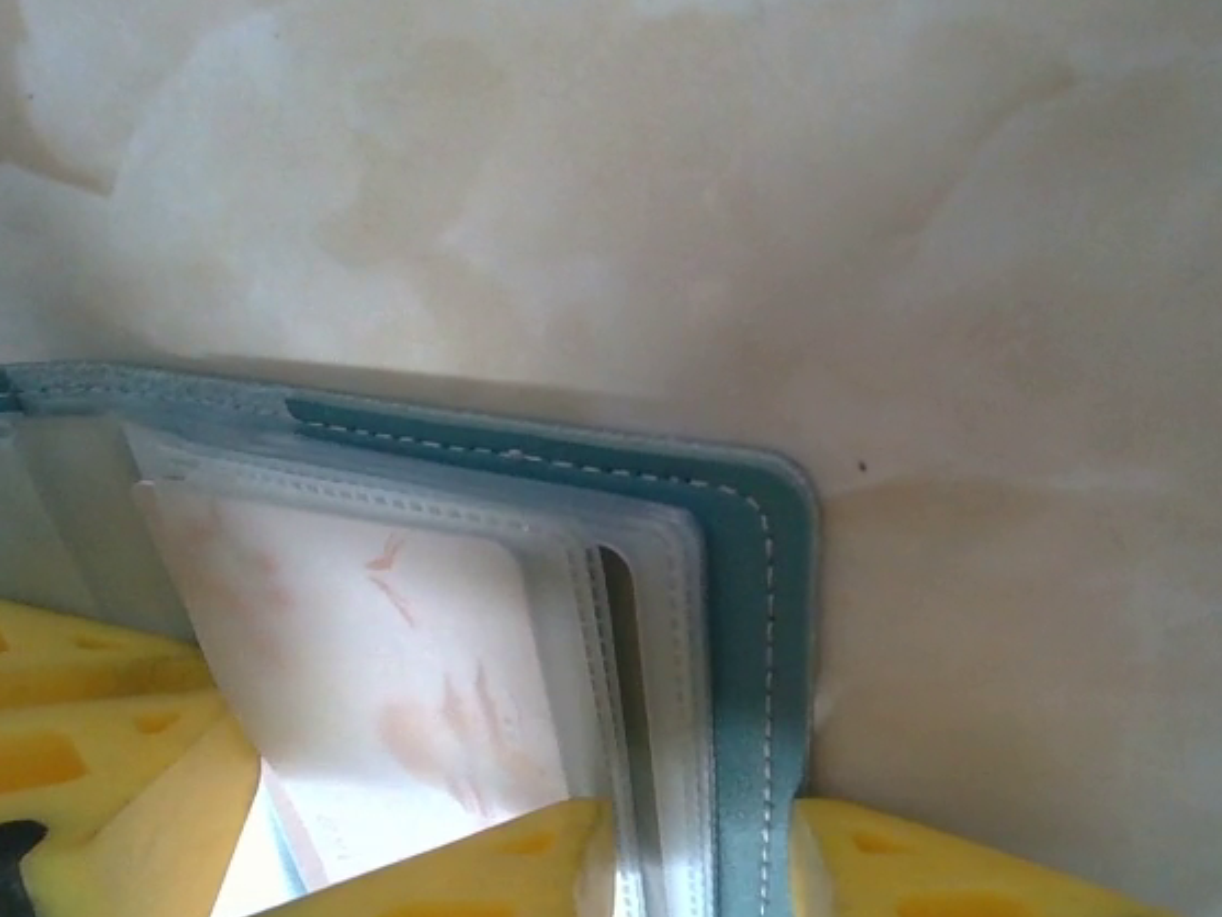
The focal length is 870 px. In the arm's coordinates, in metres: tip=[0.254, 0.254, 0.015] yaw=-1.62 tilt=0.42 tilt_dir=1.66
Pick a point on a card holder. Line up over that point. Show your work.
Card holder: at (755, 613)
Where the gripper would land: (709, 832)
Error right in the picture ~ 0.004 m
Error up in the picture ~ 0.028 m
Picture right, in the arm's axes = (cos(yaw), sin(yaw)) = (cos(-1.62), sin(-1.62)) = (-0.049, -0.999)
Picture up, in the arm's axes = (-sin(yaw), cos(yaw)) = (0.999, -0.049)
Move = error right * picture right + error up * picture up = 0.004 * (-0.049, -0.999) + 0.028 * (0.999, -0.049) = (0.028, -0.005) m
Goal = tip + move = (0.254, 0.254) + (0.028, -0.005) = (0.282, 0.249) m
Length of the move = sqrt(0.028**2 + (-0.005)**2) = 0.028 m
Lined up to begin with (within 0.02 m)? 0.028 >= 0.02, so no
